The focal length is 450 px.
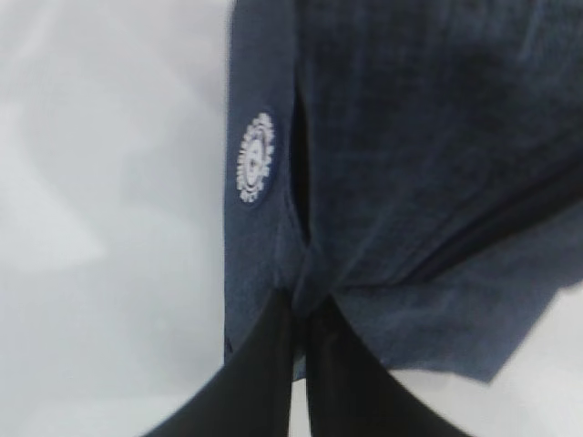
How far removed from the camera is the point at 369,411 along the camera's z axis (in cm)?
6.7

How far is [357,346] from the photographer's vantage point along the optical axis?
3.44 inches

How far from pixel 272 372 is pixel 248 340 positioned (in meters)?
0.013

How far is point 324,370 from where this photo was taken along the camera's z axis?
8.1 centimetres

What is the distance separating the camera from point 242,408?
68mm

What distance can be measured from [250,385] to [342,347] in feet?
0.068

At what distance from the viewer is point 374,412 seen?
66 mm

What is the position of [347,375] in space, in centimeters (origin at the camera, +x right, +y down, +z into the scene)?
(1.0, 3.0, 7.7)

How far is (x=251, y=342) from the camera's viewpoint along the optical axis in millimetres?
89

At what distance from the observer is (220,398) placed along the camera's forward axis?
0.071 m

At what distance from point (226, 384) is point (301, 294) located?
0.127ft

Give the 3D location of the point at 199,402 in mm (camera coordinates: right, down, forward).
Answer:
(-14, 31, 69)

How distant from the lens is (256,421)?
64mm

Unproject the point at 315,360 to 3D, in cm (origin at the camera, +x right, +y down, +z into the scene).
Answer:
(0.5, 3.0, 8.6)

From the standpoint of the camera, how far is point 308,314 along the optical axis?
0.102m

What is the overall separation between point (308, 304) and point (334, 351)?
0.79 inches
